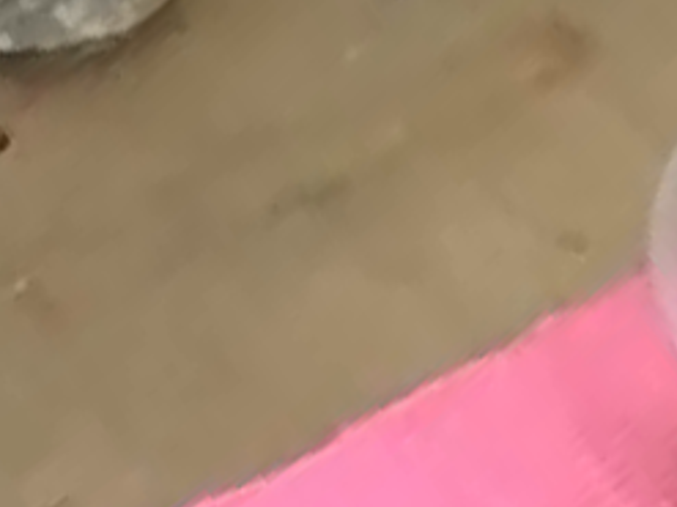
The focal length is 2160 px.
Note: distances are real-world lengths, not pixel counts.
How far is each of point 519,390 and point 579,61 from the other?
0.123 meters

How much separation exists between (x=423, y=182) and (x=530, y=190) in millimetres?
26

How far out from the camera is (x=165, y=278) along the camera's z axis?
51.7 centimetres

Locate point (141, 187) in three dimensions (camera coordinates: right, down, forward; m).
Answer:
(-0.049, -0.016, 0.536)

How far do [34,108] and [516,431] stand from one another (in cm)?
15.9

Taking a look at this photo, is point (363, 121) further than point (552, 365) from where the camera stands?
Yes

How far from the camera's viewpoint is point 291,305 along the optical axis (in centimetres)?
51.2

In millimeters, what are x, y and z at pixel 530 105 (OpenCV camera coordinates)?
(49, -38, 566)

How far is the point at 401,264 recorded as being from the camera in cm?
52.6

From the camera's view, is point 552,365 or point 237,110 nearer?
point 552,365

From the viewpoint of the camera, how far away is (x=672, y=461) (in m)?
0.470

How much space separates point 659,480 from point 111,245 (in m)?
0.142

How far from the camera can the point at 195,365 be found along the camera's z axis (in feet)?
1.644

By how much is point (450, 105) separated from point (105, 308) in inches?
4.44

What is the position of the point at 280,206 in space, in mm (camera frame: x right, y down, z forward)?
(-14, -12, 539)

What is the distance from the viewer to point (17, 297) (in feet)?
1.677

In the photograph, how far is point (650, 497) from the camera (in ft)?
1.528

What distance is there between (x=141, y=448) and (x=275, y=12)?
0.151m

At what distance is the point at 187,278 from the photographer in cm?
51.9

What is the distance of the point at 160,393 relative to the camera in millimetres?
494
